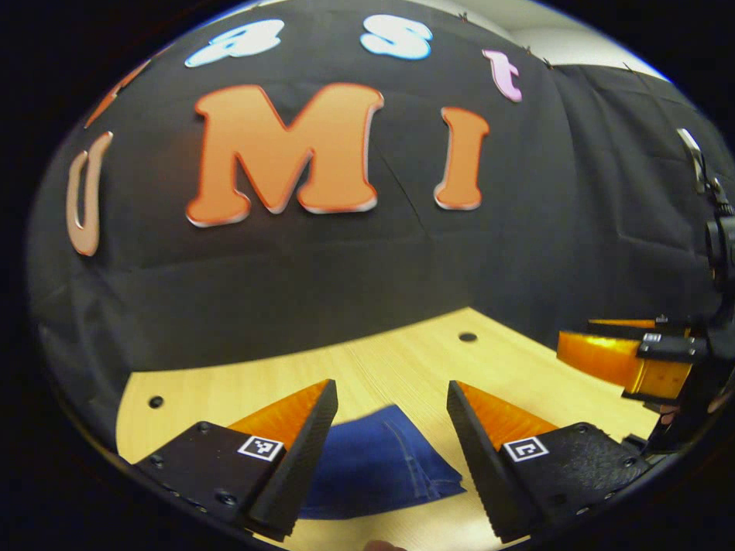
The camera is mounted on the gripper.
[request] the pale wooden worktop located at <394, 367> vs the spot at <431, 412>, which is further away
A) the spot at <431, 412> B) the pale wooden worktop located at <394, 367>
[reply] B
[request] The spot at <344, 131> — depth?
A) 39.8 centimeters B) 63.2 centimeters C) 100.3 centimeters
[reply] A
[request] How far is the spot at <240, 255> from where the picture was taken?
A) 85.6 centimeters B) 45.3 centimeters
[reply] B
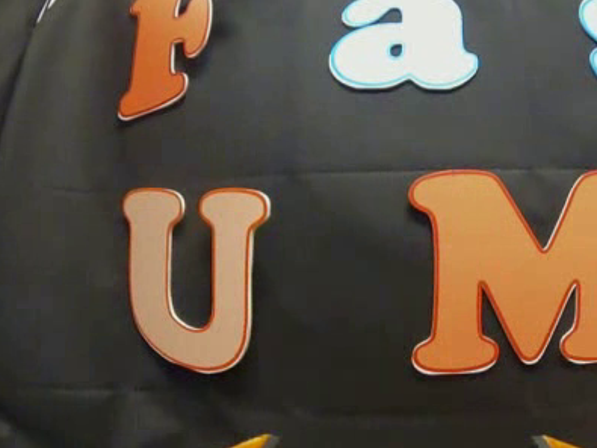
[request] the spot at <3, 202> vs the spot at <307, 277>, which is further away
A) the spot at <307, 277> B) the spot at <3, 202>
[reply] B
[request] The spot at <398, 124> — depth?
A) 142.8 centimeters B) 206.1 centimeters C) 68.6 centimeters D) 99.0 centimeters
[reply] C
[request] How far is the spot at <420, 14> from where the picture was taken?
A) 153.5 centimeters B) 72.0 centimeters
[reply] B
